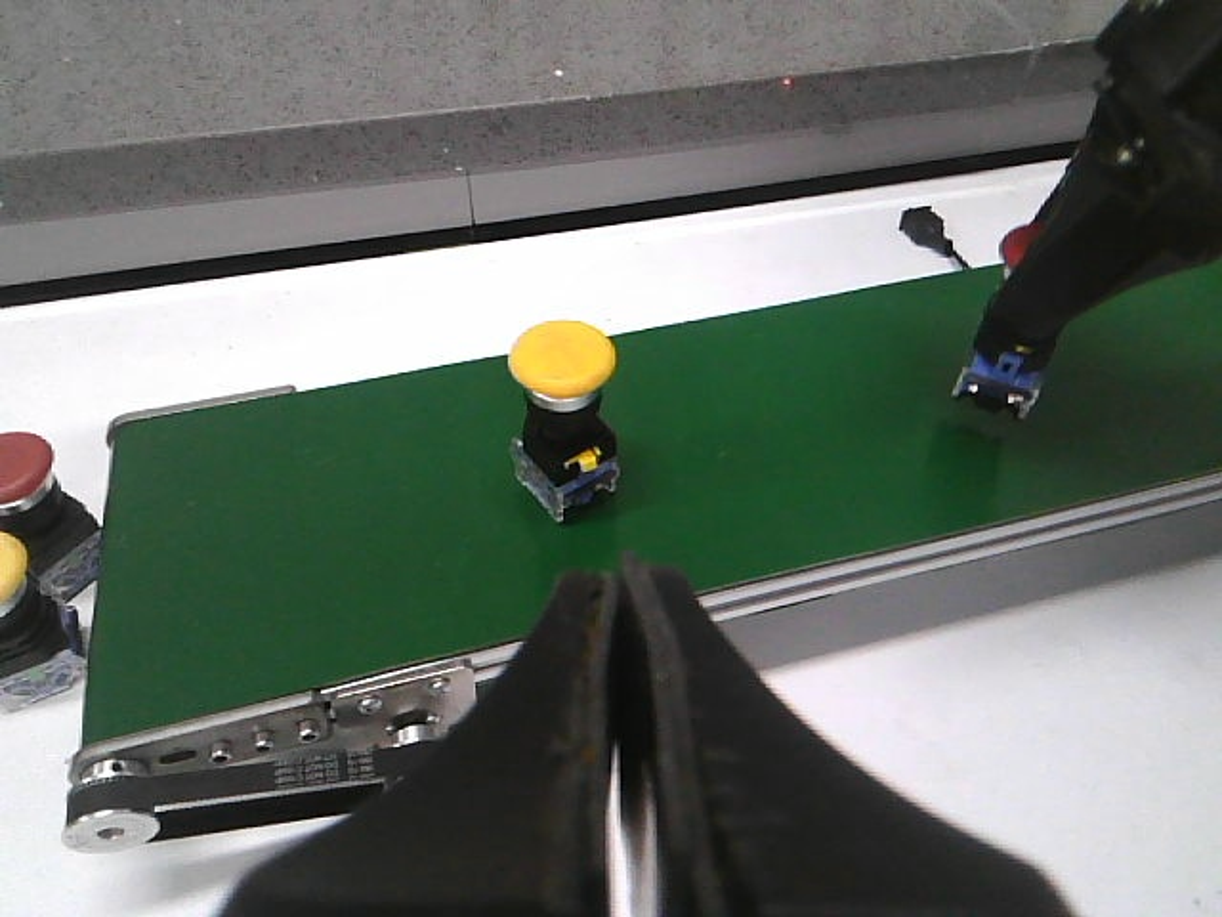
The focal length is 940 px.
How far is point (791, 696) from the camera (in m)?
0.406
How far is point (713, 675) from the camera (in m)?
0.086
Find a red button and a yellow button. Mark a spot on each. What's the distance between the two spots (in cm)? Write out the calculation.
Red button: at (27, 457), depth ≈ 38.9 cm
Yellow button: at (562, 358), depth ≈ 32.5 cm
Offset across the image ≈ 22.5 cm
Depth offset = 38.9 - 32.5 = 6.4 cm
Total distance = √(offset across the image² + depth offset²) = √(22.5² + 6.4²) = 23.4 cm
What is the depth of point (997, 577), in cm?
41.8
